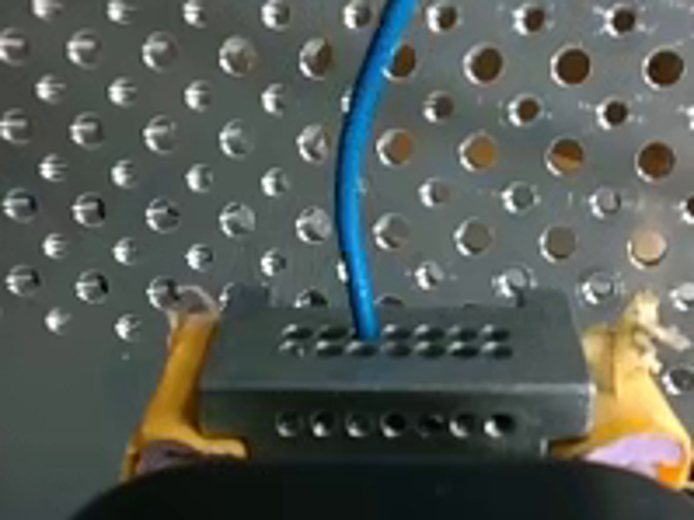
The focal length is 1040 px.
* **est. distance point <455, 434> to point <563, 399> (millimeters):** 12
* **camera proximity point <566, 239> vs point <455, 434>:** point <455, 434>
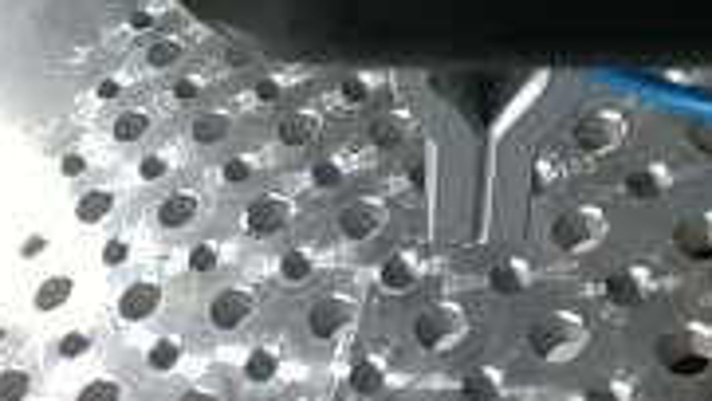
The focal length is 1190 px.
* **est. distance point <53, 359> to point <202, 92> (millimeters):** 63
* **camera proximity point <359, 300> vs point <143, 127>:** point <359, 300>
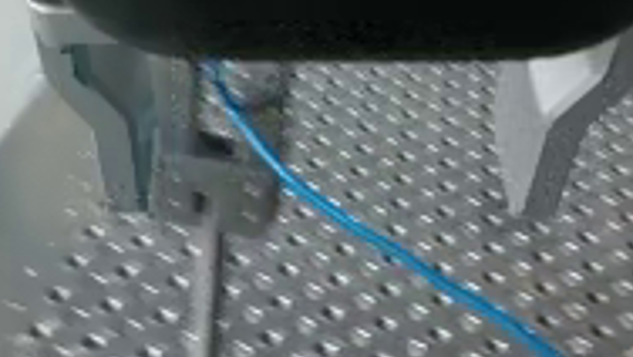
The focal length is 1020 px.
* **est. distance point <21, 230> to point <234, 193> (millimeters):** 191
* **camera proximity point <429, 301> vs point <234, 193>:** point <234, 193>
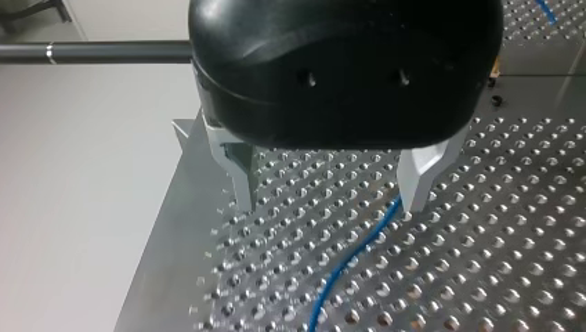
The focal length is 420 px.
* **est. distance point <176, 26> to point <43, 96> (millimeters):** 598
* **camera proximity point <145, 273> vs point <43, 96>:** point <145, 273>
